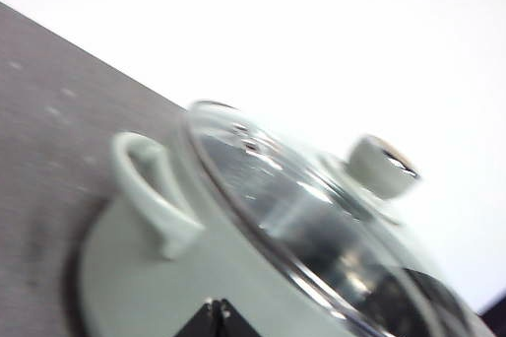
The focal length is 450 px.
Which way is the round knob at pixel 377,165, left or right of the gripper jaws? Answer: right
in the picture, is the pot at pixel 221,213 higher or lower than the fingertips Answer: higher
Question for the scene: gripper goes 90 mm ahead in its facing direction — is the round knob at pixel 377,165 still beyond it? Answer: yep
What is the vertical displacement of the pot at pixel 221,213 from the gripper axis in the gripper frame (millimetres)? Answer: up: 5 mm
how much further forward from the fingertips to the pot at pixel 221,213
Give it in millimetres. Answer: 77 mm
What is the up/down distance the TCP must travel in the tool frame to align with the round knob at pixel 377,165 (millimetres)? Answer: up: 12 mm
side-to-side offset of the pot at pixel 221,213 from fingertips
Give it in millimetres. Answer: right: 2 mm
